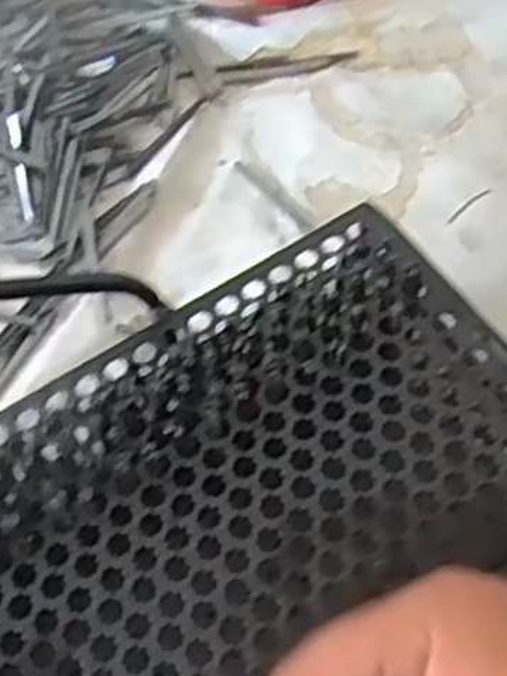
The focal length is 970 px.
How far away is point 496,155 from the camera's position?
0.493 metres

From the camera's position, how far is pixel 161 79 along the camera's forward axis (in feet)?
1.753

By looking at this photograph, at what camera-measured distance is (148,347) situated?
14.10 inches

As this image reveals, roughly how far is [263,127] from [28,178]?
12.5cm

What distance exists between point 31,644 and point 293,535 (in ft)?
0.286

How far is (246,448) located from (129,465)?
0.040 metres

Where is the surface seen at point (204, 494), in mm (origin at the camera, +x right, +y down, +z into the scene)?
(-16, 51, 321)

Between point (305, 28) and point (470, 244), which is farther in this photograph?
point (305, 28)

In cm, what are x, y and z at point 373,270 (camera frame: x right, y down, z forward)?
(4.4, -2.5, 35.6)

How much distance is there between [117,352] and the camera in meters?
0.359

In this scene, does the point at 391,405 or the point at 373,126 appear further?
the point at 373,126

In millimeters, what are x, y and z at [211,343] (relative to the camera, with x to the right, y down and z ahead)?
(-15, 2, 349)

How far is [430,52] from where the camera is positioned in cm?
53.8

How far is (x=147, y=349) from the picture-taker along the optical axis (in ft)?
1.172

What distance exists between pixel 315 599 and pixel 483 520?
0.191 ft

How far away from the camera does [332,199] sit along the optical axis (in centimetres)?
48.6

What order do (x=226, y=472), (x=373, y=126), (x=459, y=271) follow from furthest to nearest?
1. (x=373, y=126)
2. (x=459, y=271)
3. (x=226, y=472)

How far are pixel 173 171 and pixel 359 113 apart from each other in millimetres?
104

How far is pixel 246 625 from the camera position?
29.5cm

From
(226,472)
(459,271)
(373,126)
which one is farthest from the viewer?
(373,126)

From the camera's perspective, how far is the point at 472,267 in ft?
1.464

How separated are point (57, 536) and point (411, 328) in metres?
0.141
